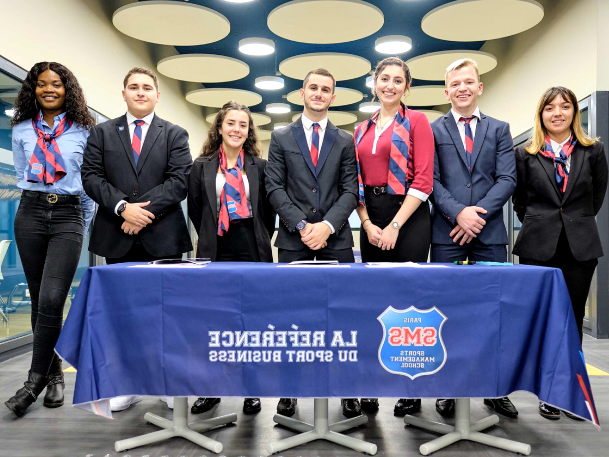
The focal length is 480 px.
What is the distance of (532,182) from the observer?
2.52 meters

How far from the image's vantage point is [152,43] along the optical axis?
747 centimetres

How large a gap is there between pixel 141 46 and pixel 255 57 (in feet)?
6.20

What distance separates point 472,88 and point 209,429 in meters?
2.07

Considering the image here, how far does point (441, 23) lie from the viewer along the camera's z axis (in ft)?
17.7

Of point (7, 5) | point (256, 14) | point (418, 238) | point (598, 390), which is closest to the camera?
point (418, 238)

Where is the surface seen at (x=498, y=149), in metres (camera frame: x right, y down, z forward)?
(1.00, -0.41, 2.45)

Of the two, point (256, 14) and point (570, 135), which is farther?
point (256, 14)

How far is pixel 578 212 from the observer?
8.07ft

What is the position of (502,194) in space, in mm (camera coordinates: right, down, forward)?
(974, -165, 2354)

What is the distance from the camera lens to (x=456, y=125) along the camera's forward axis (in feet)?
8.17

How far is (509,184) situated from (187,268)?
161cm

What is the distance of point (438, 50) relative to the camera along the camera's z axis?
8222 mm

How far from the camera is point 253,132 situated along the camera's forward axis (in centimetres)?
282

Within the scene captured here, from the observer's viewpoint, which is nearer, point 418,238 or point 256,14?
point 418,238

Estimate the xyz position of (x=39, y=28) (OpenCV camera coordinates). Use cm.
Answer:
(-236, -178, 433)

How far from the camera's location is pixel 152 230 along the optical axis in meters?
2.41

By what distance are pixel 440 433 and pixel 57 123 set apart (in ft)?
8.02

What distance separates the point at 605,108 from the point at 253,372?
4.32 meters

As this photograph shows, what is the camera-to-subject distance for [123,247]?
238 cm

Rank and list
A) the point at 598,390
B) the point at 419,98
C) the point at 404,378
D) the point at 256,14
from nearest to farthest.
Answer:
the point at 404,378, the point at 598,390, the point at 256,14, the point at 419,98

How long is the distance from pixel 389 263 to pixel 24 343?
130 inches

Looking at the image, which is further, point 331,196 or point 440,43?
point 440,43
